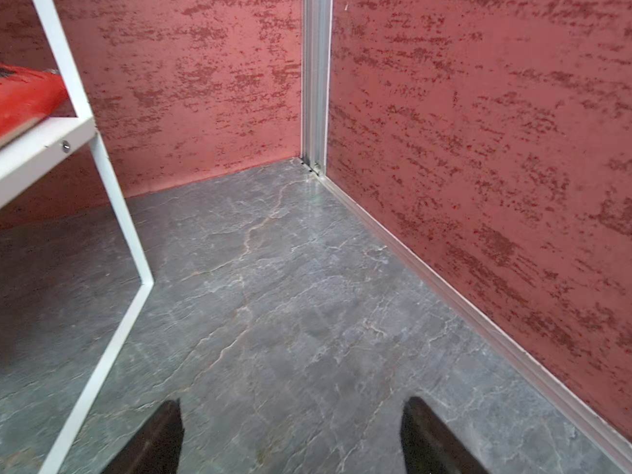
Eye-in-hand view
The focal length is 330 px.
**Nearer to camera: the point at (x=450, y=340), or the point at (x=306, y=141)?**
point at (x=450, y=340)

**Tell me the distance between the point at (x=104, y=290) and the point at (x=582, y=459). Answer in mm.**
402

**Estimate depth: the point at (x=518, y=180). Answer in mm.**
300

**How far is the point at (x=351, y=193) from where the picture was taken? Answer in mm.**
540

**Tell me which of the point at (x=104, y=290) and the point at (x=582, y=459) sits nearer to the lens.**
point at (x=582, y=459)

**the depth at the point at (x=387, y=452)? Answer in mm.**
223

